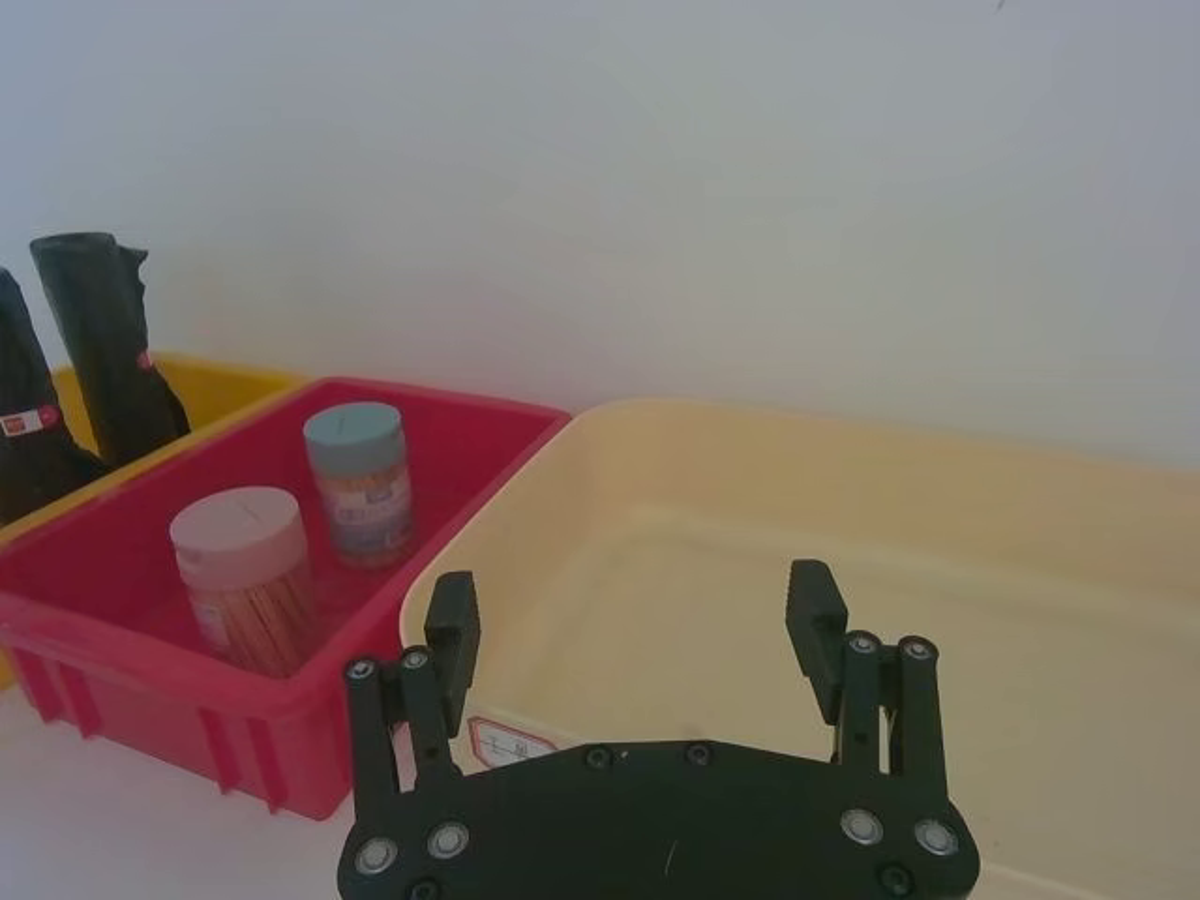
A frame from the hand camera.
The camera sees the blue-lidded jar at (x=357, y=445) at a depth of 36 centimeters.
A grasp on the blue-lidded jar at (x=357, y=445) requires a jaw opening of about 4 centimeters.
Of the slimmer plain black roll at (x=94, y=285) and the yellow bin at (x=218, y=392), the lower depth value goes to the slimmer plain black roll.
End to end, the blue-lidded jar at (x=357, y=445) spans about 9 centimeters.
